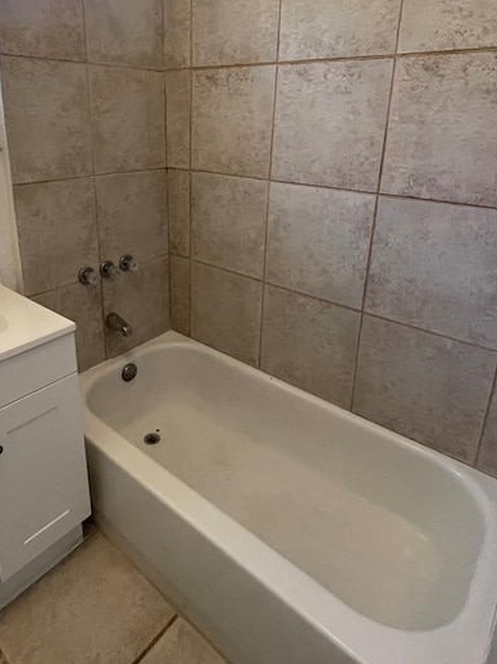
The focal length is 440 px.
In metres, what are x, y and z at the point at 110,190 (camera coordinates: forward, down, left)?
(1.53, -0.54, 0.52)

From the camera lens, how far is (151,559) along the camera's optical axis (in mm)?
1420

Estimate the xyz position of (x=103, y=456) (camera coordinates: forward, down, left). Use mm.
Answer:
(1396, 365, 457)

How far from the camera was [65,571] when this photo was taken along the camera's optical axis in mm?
1484

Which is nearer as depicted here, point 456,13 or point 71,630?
point 456,13

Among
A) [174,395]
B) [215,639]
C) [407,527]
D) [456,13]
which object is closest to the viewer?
[456,13]

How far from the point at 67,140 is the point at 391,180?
1.05 meters

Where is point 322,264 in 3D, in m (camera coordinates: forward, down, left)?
(1.51, -0.25, -0.25)

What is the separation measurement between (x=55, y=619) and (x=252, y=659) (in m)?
0.57

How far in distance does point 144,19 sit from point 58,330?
3.89 ft

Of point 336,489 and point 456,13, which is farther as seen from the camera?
point 336,489

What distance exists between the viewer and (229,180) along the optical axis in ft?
5.17

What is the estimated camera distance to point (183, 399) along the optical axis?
2060 millimetres

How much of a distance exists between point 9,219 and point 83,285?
38 cm

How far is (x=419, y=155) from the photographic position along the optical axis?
1204mm

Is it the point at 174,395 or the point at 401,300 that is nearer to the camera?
the point at 401,300

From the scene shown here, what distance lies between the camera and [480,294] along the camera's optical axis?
4.19ft

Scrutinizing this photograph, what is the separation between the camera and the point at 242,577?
1145mm

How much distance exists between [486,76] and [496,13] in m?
0.14

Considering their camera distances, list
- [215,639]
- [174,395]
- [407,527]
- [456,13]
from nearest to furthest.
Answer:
[456,13] < [215,639] < [407,527] < [174,395]

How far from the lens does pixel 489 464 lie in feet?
4.87

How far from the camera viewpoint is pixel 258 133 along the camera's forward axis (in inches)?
56.7

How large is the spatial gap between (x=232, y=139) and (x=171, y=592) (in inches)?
57.7
